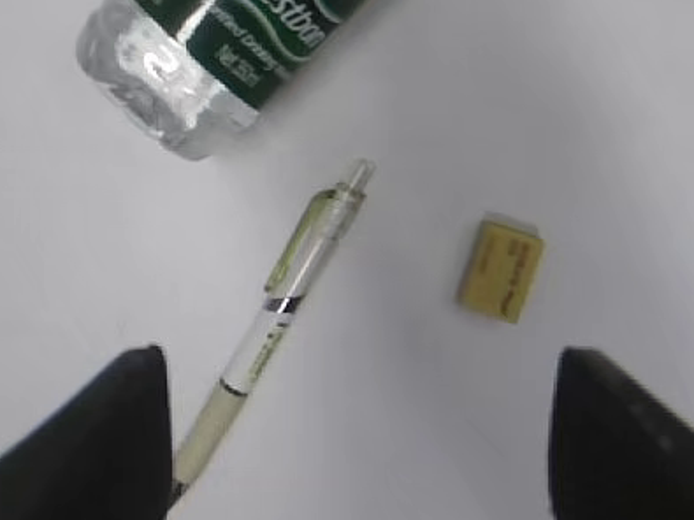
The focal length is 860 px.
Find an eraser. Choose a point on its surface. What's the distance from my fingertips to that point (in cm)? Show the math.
Where the fingertips would meet: at (355, 406), depth ≈ 12.0 cm
Eraser: at (501, 273), depth ≈ 30.2 cm
Ahead = object depth - fingertip depth = 30.2 - 12.0 = 18.2 cm
Right of the fingertips ≈ 5.4 cm
Down from the fingertips ≈ 0.1 cm
Total distance = sqrt(ahead^2 + right^2 + down^2) = sqrt(18.2^2 + 5.4^2 + 0.1^2) = 19.0 cm
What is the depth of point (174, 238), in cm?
30.9
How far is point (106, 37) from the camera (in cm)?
25.2
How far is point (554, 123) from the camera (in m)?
0.306
